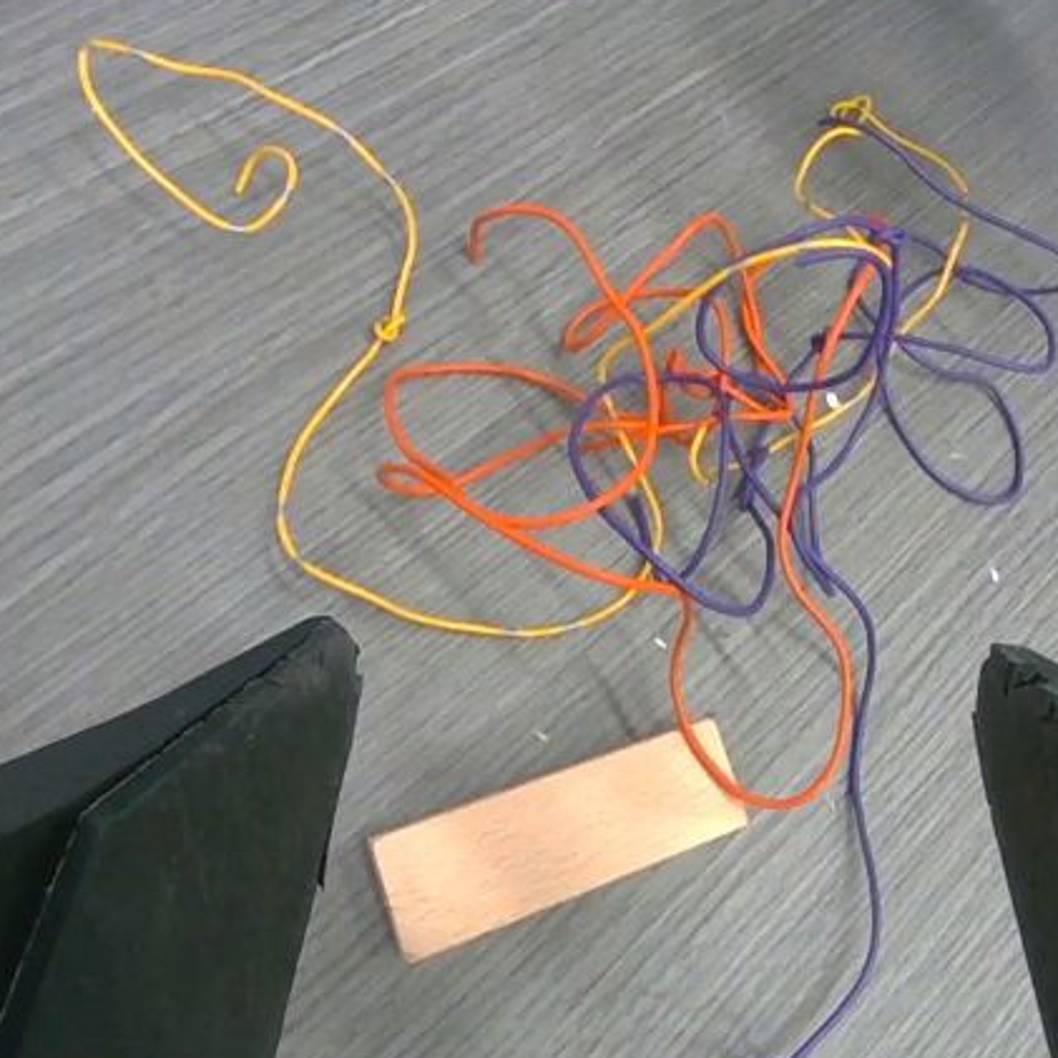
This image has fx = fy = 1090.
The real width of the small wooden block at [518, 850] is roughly 24 millimetres.
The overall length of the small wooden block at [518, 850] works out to 69 millimetres.
